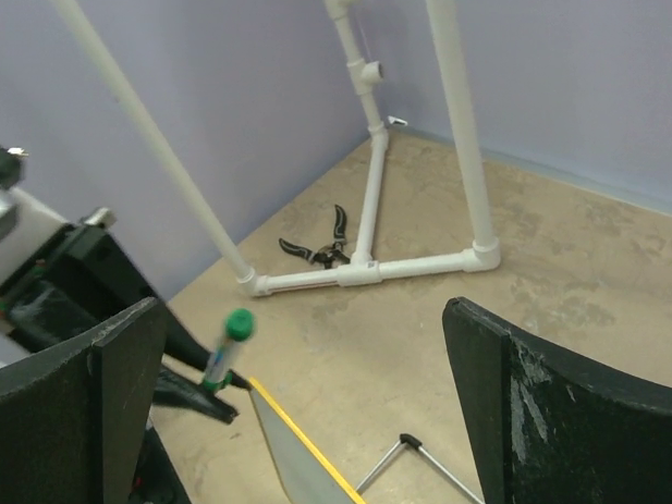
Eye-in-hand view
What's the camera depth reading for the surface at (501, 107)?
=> 79.2 cm
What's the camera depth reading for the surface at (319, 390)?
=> 63.8 cm
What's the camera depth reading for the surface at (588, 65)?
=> 63.5 cm
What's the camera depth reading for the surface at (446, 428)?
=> 54.8 cm
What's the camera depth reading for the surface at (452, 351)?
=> 13.5 cm
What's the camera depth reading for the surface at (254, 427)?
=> 63.4 cm
